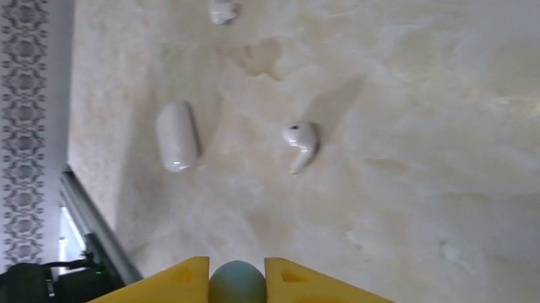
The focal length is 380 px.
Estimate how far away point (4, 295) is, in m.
0.453
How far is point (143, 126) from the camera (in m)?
0.427
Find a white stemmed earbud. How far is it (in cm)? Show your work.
Pixel: (300, 135)
Edge pixels: (297, 121), (306, 165)
Size in pixels = √((306 - 297)² + (165 - 121)²) = 45 px
Real size ≈ 2.8 cm
Depth = focal length × real size / size in pixels = 380 × 2.8 / 45 = 23.6 cm
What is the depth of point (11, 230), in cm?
75.3
